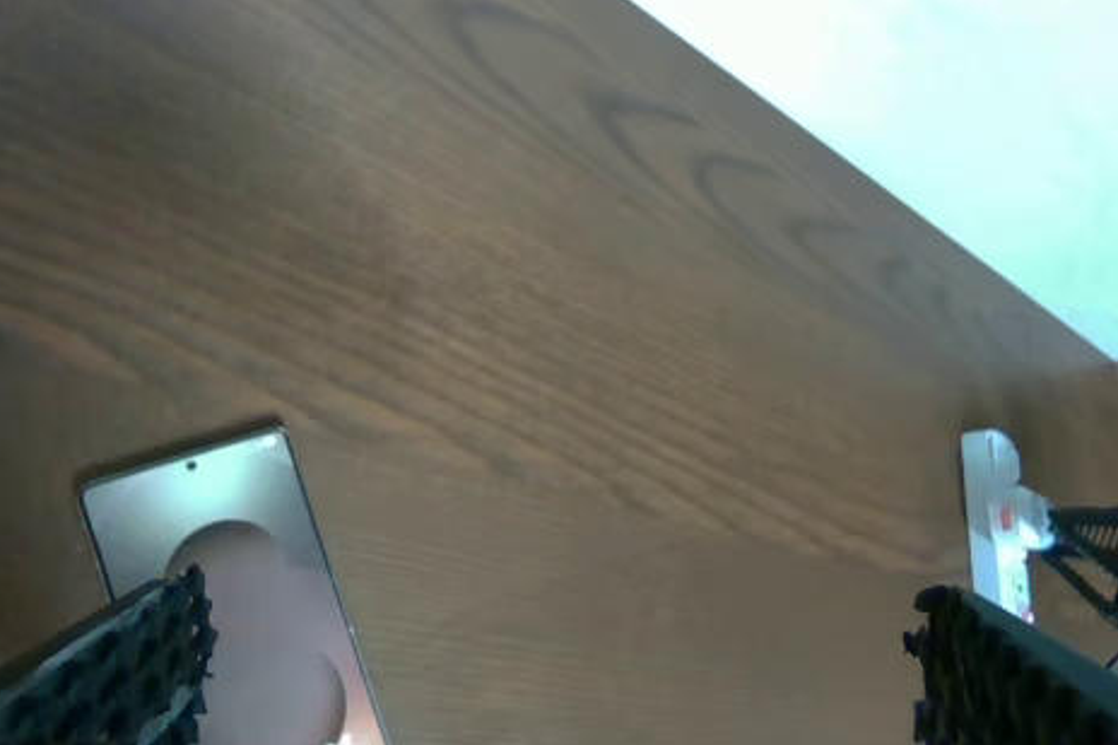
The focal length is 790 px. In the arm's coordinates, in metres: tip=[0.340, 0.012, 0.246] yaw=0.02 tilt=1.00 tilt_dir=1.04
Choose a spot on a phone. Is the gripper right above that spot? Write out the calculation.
Phone: at (206, 507)
Going straight down, the gripper lands at: (134, 627)
Offset right in the picture ≈ 0.017 m
Offset up in the picture ≈ 0.046 m
Picture right, in the arm's axes = (cos(yaw), sin(yaw)) = (cos(0.02), sin(0.02)) = (1.000, 0.020)
Picture up, in the arm's axes = (-sin(yaw), cos(yaw)) = (-0.020, 1.000)
Move = offset right · picture right + offset up · picture up = 0.017 · (1.000, 0.020) + 0.046 · (-0.020, 1.000) = (0.016, 0.046) m
New position = tip + move = (0.340, 0.012) + (0.016, 0.046) = (0.356, 0.058) m
Distance to move = √(0.016² + 0.046²) = 0.049 m
Lined up (within 0.02 m)? 0.049 ≥ 0.02, so no
